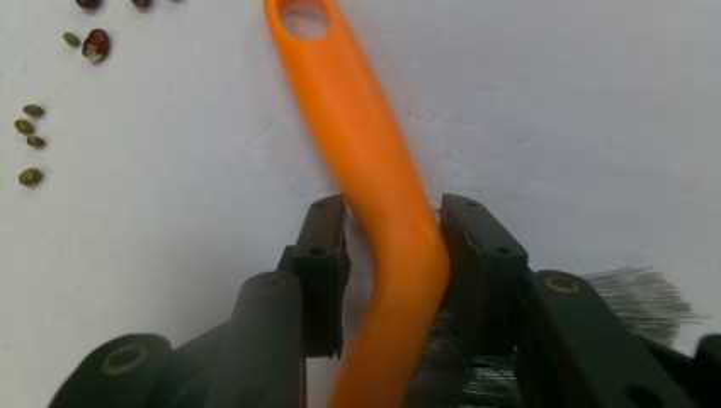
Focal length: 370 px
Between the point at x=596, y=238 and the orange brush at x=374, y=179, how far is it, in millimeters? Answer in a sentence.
The actual distance between the orange brush at x=374, y=179 and the point at x=596, y=238 is close to 71mm.

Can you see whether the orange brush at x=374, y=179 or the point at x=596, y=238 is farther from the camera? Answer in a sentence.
For the orange brush at x=374, y=179 versus the point at x=596, y=238, the deeper object is the point at x=596, y=238.

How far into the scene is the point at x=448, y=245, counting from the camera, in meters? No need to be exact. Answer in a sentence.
From the viewpoint of this photo, the point at x=448, y=245 is 0.09m away.

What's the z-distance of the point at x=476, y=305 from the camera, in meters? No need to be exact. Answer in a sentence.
The depth of the point at x=476, y=305 is 0.07m.

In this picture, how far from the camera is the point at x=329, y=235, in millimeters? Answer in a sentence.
The point at x=329, y=235 is at a depth of 77mm.

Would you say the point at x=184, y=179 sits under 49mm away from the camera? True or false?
False.

